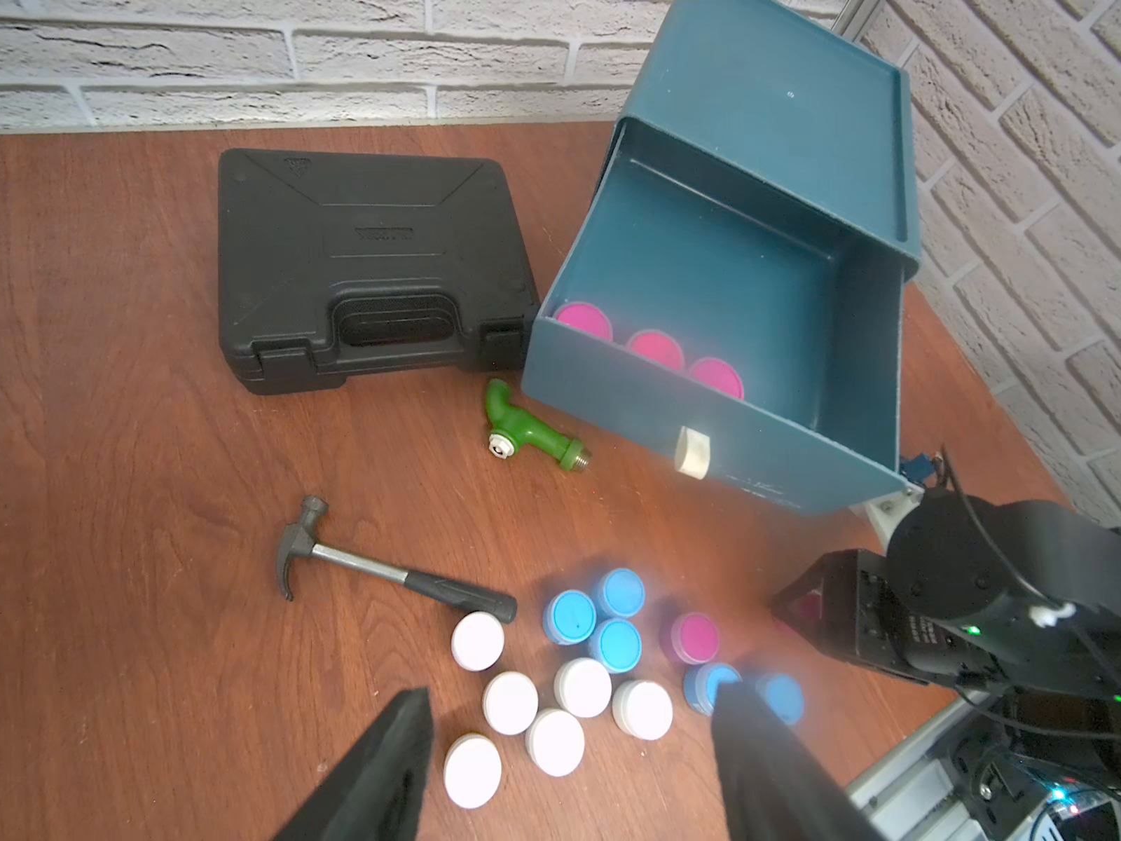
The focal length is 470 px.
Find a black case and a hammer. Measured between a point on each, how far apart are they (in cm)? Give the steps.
Black case: at (374, 270), depth ≈ 36.6 cm
Hammer: at (449, 591), depth ≈ 34.0 cm
Offset in the image plane ≈ 23.5 cm
Depth offset = 36.6 - 34.0 = 2.6 cm
Distance = √(offset in the image plane² + depth offset²) = √(23.5² + 2.6²) = 23.6 cm
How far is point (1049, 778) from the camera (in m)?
0.38
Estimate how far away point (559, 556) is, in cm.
38.0
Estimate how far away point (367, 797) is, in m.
0.07
